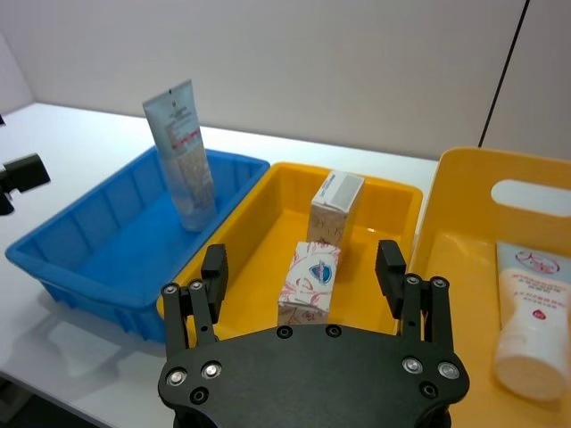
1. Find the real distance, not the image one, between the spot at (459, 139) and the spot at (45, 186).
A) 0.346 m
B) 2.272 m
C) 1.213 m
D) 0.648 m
D) 0.648 m
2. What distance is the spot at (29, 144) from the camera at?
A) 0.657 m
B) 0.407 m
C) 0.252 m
A) 0.657 m
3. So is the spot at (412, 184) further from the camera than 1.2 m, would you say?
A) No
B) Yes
A) No
